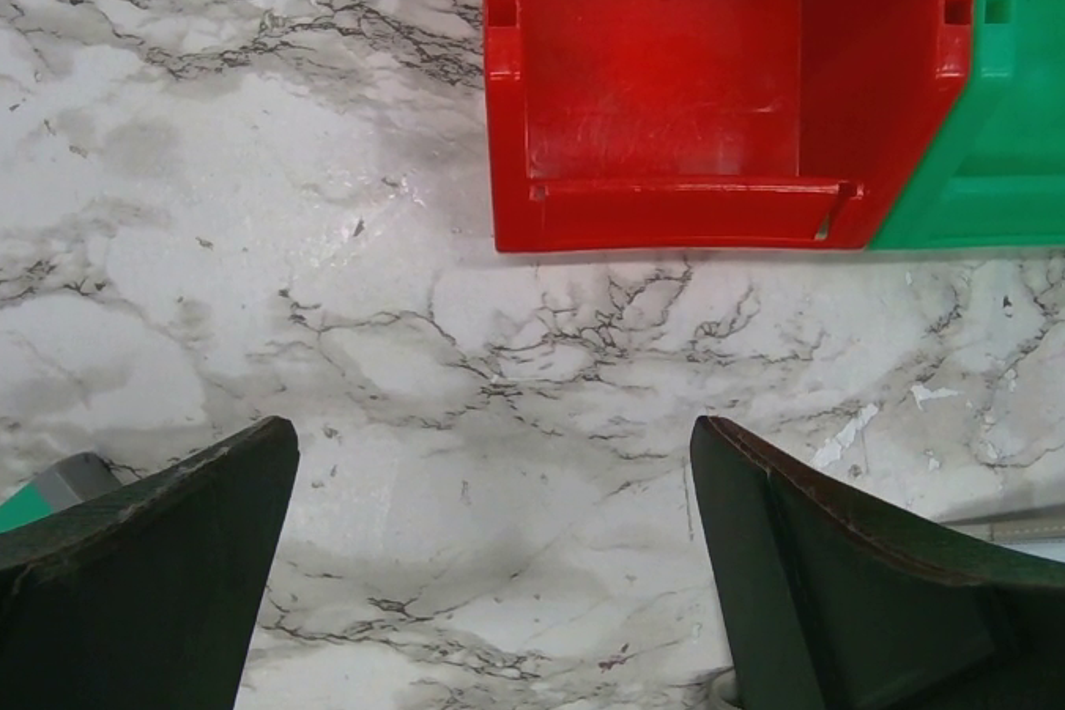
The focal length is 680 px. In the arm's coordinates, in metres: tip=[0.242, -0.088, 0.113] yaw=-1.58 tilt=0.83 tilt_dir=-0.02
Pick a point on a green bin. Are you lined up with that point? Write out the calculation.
Green bin: at (1059, 109)
Spot straight below the gripper: (501, 386)
Error right in the picture ~ 0.202 m
Error up in the picture ~ 0.101 m
Picture right, in the arm's axes = (cos(yaw), sin(yaw)) = (cos(-1.58), sin(-1.58)) = (-0.009, -1.000)
Picture up, in the arm's axes = (-sin(yaw), cos(yaw)) = (1.000, -0.009)
Move = error right * picture right + error up * picture up = 0.202 * (-0.009, -1.000) + 0.101 * (1.000, -0.009) = (0.099, -0.203) m
Goal = tip + move = (0.242, -0.088) + (0.099, -0.203) = (0.341, -0.291) m
Distance to move = sqrt(0.099**2 + (-0.203)**2) = 0.226 m
Lined up (within 0.02 m)? 0.226 >= 0.02, so no
